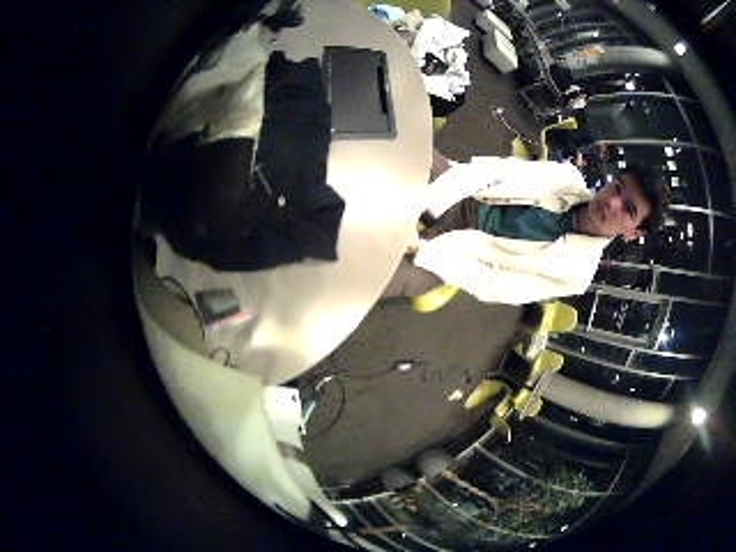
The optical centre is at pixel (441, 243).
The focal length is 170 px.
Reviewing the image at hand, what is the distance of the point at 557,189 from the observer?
48.3cm

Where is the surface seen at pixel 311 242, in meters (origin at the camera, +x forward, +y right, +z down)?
(0.205, -0.180, -0.001)

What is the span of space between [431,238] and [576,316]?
2705 mm

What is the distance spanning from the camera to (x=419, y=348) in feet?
4.18

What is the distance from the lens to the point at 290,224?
184 mm

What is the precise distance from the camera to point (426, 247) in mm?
537

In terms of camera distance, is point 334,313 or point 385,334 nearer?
point 334,313

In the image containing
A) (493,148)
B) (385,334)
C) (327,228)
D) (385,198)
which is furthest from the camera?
(493,148)

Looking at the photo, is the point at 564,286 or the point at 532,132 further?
the point at 532,132

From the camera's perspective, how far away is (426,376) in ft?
4.39

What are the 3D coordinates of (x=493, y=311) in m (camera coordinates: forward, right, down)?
(1.888, 0.604, 0.799)

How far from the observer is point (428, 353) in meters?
1.33

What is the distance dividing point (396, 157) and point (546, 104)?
3690 mm

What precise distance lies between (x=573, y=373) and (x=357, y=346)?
439.2 cm

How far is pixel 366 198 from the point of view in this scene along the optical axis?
0.871 ft

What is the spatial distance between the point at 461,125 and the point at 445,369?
2305mm

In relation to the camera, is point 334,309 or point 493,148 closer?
point 334,309

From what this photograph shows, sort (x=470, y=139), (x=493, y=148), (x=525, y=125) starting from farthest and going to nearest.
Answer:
(x=525, y=125), (x=493, y=148), (x=470, y=139)

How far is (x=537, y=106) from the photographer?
227.9 cm

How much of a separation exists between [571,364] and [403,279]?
449.5 cm

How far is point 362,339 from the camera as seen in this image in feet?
3.23

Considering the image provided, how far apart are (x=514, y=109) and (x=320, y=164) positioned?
2.77m

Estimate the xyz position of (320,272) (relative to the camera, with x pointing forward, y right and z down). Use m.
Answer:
(0.226, -0.182, 0.044)
